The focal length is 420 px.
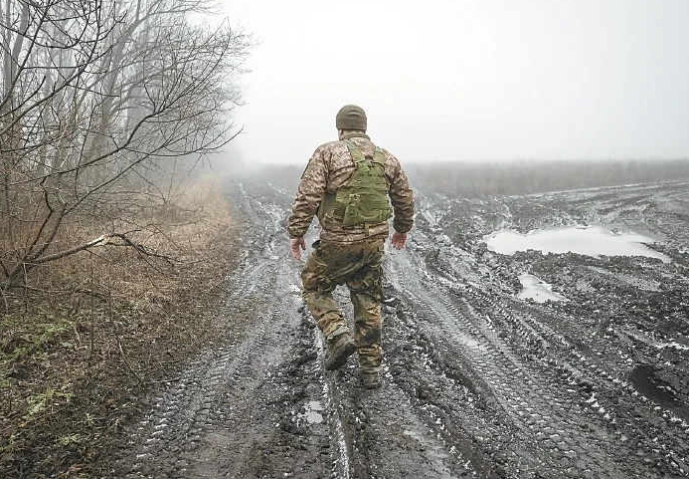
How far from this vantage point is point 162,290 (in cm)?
546

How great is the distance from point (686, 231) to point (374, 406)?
1144cm

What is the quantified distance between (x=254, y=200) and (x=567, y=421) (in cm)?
1573

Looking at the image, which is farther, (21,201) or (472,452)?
(21,201)

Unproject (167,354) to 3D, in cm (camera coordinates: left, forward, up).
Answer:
(166, 396, -107)

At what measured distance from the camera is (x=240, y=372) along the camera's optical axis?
3.70 m

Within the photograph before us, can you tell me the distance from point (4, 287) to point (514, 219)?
40.3 ft

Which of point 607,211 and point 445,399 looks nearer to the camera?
point 445,399

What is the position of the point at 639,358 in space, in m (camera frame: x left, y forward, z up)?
(-2.81, 3.98, -1.12)

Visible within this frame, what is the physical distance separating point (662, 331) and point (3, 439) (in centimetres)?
592

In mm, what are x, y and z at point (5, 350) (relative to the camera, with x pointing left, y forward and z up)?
(2915, 3647, -949)

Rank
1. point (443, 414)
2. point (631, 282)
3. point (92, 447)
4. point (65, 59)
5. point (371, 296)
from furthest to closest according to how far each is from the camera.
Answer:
1. point (65, 59)
2. point (631, 282)
3. point (371, 296)
4. point (443, 414)
5. point (92, 447)

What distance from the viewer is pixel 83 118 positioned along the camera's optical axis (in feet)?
13.7

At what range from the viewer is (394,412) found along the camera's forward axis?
3107 mm

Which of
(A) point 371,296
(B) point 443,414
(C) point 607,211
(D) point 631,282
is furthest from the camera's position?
(C) point 607,211

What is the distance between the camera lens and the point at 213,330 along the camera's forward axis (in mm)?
4622

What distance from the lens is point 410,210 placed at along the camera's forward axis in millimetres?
4073

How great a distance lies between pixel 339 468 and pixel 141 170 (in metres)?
15.2

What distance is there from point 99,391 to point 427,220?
33.4ft

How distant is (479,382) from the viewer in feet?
11.6

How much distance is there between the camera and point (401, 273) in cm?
705

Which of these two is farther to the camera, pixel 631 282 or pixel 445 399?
pixel 631 282

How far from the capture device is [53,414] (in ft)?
9.45
